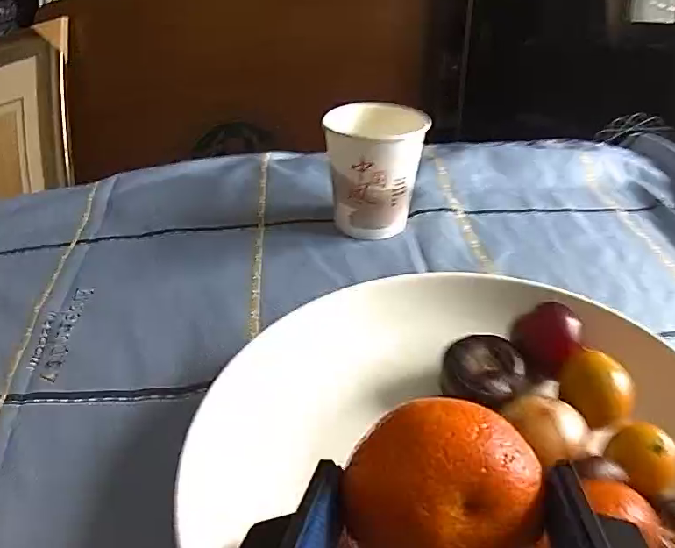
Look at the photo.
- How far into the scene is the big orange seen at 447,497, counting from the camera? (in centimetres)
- The big orange seen at 447,497 is at a depth of 9.6 centimetres.
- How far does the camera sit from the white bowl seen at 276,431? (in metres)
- The white bowl seen at 276,431 has a depth from the camera of 0.234 metres.
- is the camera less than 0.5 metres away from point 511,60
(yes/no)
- No
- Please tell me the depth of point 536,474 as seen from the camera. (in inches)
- The estimated depth of point 536,474 from the camera is 4.1 inches.
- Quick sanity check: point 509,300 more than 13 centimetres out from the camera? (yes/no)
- Yes
